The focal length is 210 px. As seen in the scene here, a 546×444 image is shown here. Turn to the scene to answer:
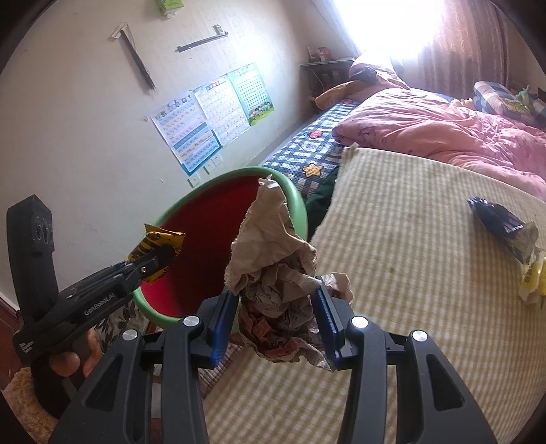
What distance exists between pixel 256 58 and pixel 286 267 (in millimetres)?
2172

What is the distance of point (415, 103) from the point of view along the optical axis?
30.53 inches

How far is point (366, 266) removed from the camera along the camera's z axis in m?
0.201

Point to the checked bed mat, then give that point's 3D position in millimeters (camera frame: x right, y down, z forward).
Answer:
(410, 239), at (154, 18, 201)

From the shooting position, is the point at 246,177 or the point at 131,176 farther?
the point at 131,176

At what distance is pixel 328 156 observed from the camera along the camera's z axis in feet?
3.019

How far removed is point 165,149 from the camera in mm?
1274

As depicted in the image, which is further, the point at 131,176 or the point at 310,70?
the point at 310,70

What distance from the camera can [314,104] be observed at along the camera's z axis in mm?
2406

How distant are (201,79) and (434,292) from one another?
5.801 feet

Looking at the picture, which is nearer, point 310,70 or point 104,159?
point 104,159

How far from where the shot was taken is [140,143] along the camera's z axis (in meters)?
1.111

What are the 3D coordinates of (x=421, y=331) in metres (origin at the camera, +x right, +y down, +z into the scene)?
(0.059, 0.043, 0.060)

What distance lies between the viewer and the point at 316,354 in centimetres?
10.2

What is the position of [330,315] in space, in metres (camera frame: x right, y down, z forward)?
(0.024, 0.039, 0.080)

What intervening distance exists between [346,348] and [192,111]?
1.659 metres

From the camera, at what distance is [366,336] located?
0.063m

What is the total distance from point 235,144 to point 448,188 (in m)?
1.734
